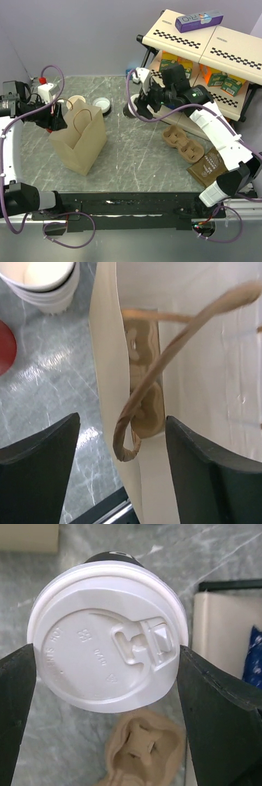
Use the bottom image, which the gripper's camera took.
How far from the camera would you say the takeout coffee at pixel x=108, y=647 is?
The depth is 13.8 centimetres.
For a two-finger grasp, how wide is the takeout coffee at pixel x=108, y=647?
Somewhere near 8.3 centimetres.
